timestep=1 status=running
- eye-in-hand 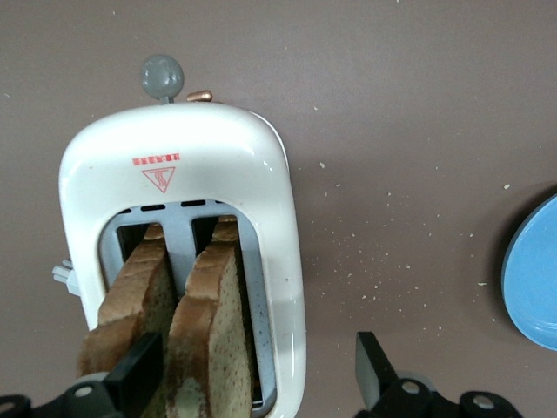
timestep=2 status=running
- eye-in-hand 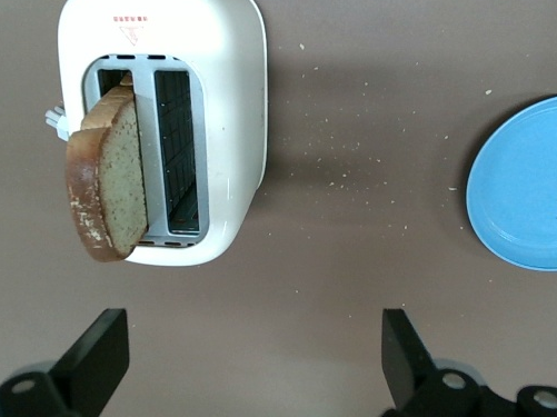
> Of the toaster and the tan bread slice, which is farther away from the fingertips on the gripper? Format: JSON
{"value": "toaster"}
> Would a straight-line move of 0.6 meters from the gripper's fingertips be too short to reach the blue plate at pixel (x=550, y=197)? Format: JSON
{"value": false}
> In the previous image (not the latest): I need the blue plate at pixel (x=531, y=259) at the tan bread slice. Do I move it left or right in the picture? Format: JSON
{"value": "left"}
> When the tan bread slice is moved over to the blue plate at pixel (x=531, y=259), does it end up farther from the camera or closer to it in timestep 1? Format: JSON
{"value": "farther"}
